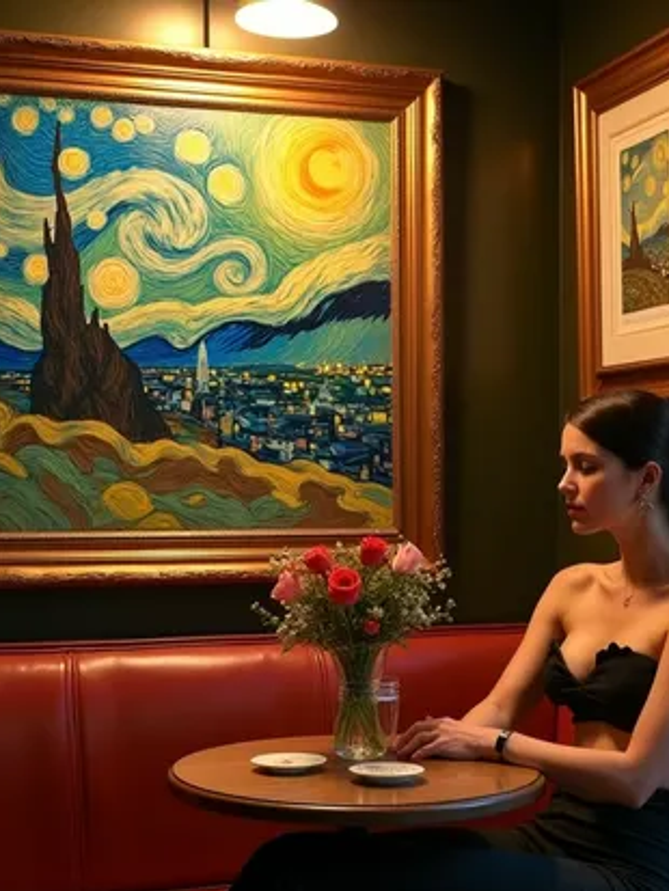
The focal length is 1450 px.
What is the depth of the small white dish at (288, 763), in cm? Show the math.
Endpoints: (250, 763), (326, 763)
Physical span ≈ 13.3 cm
Span in the image = 326 − 250 = 76 px
Distance = focal length × physical span ÷ span in the image = 1450 × 13.3 ÷ 76 = 253.8 cm
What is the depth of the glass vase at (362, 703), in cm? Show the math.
Endpoints: (358, 646), (359, 760)
Physical span ≈ 20.9 cm
Span in the image = √((359 − 358)² + (760 − 646)²) = 114 px
Distance = focal length × physical span ÷ span in the image = 1450 × 20.9 ÷ 114 = 265.8 cm
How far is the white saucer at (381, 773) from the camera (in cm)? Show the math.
Endpoints: (348, 772), (425, 772)
Physical span ≈ 13.0 cm
Span in the image = 425 − 348 = 77 px
Distance = focal length × physical span ÷ span in the image = 1450 × 13.0 ÷ 77 = 244.8 cm
